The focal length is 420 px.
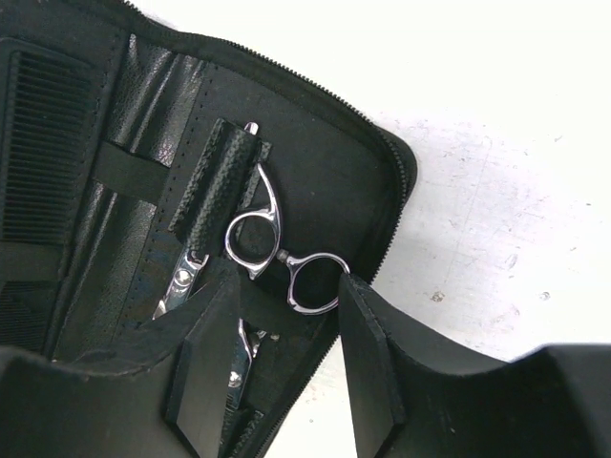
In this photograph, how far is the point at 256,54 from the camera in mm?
151

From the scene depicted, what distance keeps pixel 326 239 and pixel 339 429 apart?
0.103 metres

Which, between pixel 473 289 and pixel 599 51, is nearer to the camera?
pixel 599 51

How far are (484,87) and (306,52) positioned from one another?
0.068 meters

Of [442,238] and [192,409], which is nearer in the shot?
[192,409]

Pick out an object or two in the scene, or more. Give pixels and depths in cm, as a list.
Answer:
- textured strap (213, 176): 16.5 cm
- black comb (38, 134): 15.7 cm
- silver scissors (284, 256): 17.1 cm

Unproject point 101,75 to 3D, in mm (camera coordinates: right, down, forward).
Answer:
(-78, -59, 156)

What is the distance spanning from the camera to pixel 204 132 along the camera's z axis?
16.3 centimetres

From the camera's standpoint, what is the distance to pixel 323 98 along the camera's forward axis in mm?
153

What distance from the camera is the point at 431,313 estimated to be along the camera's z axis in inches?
7.19

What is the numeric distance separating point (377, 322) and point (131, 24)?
14.0 centimetres

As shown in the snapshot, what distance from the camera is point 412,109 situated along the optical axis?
16.0 centimetres

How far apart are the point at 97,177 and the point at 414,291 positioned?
14.2 cm

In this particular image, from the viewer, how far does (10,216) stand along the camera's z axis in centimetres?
16.3

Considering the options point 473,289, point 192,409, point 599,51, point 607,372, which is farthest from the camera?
point 473,289

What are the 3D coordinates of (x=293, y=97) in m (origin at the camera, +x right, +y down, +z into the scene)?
(-0.005, -0.049, 0.155)

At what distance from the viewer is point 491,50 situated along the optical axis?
0.151 m

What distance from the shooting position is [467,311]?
18.1cm
